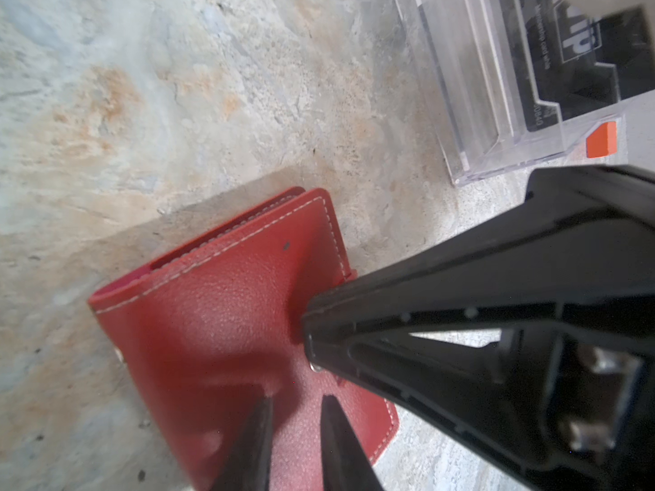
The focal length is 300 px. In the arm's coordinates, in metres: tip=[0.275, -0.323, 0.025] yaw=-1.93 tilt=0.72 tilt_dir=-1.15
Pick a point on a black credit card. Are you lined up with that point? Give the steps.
Black credit card: pixel (622, 62)
Where the gripper would land, going straight down: (268, 390)
Offset right in the picture ≈ 0.155 m
Offset up in the picture ≈ 0.129 m
Picture right, in the arm's axes = (cos(yaw), sin(yaw)) = (cos(-1.93), sin(-1.93)) = (-0.352, -0.936)
Picture up, in the arm's axes = (-sin(yaw), cos(yaw)) = (0.936, -0.352)
Move = offset right · picture right + offset up · picture up = 0.155 · (-0.352, -0.936) + 0.129 · (0.936, -0.352) = (0.066, -0.190) m
Goal = tip + move = (0.275, -0.323) + (0.066, -0.190) = (0.341, -0.513) m
Length of the move = √(0.066² + (-0.190)²) = 0.201 m
Lined up (within 0.02 m)? 0.201 ≥ 0.02, so no
